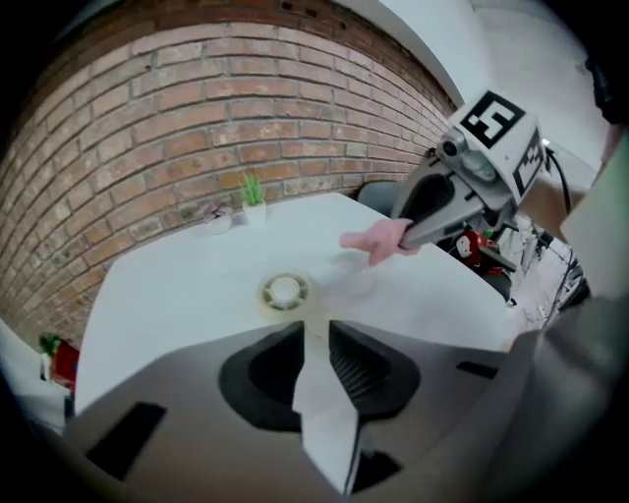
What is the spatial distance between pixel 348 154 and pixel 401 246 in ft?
1.578

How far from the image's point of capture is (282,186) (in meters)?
0.439

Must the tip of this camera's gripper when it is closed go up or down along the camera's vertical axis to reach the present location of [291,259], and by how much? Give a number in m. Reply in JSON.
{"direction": "up", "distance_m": 0.035}

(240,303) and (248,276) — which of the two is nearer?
(240,303)

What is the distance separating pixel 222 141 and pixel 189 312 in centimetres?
38.3

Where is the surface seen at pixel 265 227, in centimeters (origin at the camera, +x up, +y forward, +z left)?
(5.3, 34.1, 11.8)

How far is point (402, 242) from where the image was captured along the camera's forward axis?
0.155m

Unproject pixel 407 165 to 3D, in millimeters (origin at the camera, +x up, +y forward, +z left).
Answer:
(481, 695, -526)

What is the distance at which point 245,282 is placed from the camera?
21.6 centimetres

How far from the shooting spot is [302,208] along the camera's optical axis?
1.388 ft

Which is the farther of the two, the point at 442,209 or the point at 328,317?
the point at 328,317

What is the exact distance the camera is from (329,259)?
259 mm

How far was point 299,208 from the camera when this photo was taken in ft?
1.387

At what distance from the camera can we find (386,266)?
0.245 m

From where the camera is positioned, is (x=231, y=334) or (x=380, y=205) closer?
(x=231, y=334)

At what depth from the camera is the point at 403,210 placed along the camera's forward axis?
0.161m

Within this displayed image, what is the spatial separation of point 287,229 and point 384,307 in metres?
0.253

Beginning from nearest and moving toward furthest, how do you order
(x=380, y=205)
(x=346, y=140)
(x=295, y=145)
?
(x=295, y=145), (x=346, y=140), (x=380, y=205)

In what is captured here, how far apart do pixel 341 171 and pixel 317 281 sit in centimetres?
46.3

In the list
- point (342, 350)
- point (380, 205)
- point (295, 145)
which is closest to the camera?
point (342, 350)

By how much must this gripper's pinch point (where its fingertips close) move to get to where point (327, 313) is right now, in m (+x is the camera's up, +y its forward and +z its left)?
(-0.030, 0.072, -0.008)

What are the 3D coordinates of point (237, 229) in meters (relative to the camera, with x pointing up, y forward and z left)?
(0.050, 0.335, 0.190)

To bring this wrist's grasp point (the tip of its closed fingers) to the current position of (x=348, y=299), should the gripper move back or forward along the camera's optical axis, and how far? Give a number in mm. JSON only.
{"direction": "forward", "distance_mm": 88}

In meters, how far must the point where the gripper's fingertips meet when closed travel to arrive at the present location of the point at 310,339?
0.070

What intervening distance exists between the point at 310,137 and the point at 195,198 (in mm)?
377

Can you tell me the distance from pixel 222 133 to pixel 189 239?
0.278 m

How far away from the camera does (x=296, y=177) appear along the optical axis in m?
0.445
